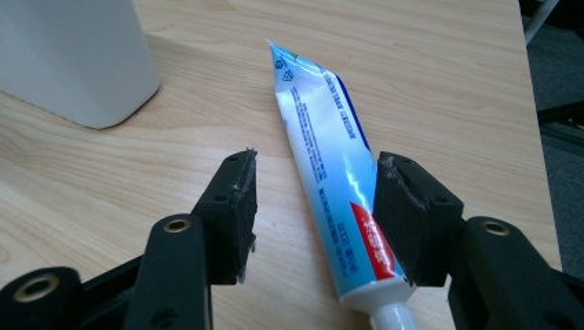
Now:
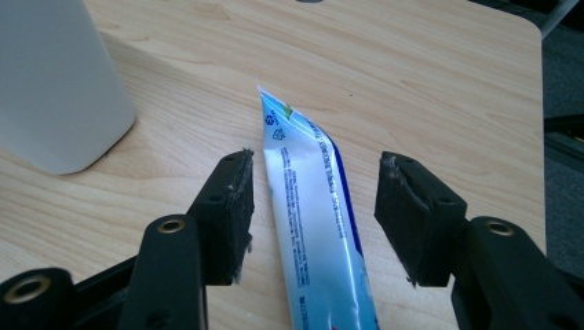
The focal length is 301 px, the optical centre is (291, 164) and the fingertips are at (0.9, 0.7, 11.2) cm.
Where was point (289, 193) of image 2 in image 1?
[302, 118]
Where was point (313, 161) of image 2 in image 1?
[320, 92]
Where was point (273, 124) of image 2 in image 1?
[282, 67]
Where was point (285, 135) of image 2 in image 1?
[294, 75]
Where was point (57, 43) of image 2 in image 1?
out of view
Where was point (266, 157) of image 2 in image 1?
[278, 98]
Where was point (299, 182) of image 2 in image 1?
[309, 109]
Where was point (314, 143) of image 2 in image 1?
[320, 78]
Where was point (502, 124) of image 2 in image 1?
[490, 70]
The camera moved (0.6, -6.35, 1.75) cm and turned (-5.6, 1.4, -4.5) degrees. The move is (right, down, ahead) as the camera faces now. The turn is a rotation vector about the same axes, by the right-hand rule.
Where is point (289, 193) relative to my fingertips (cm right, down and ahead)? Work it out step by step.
In image 1: (302, 118)
Lens distortion: small
With the camera's turn undone = (302, 118) rotated by (5.6, -1.4, 4.5) degrees = (300, 88)
Shift in y = 88 - 193 = -105 px
Pixels from centre = 88 - 164 = -76 px
Depth = (focal length * move down - pixels from centre * move ahead) / shift = (301 * (-6.35) - (-76) * 1.75) / (-105) = (-1911.35 - (-133)) / (-105) = -1778.35 / (-105) = 16.9 cm
Right of the camera = (x - centre x) * depth / focal length = (289 - 291) * 16.9 / 301 = -0.1 cm
Down from the camera = (y - centre y) * depth / focal length = (193 - 164) * 16.9 / 301 = 1.6 cm
From the fingertips = (right, down, depth) - fingertips = (-0.1, 1.6, 16.9) - (0.9, 0.7, 11.2) = (-1.0, 0.9, 5.7) cm
If I closed now, would that point be between the fingertips? no
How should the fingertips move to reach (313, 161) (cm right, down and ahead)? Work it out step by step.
In image 1: (320, 92)
Lens distortion: small
With the camera's turn undone = (320, 92) rotated by (5.6, -1.4, 4.5) degrees = (320, 63)
Shift in y = 63 - 161 = -98 px
Pixels from centre = 63 - 164 = -101 px
Depth = (focal length * move down - pixels from centre * move ahead) / shift = (301 * (-6.35) - (-101) * 1.75) / (-98) = (-1911.35 - (-176.75)) / (-98) = -1734.6 / (-98) = 17.7 cm
Right of the camera = (x - centre x) * depth / focal length = (313 - 291) * 17.7 / 301 = 1.3 cm
Down from the camera = (y - centre y) * depth / focal length = (161 - 164) * 17.7 / 301 = -0.2 cm
From the fingertips = (right, down, depth) - fingertips = (1.3, -0.2, 17.7) - (0.9, 0.7, 11.2) = (0.4, -0.9, 6.5) cm
If I closed now, would that point be between the fingertips? no
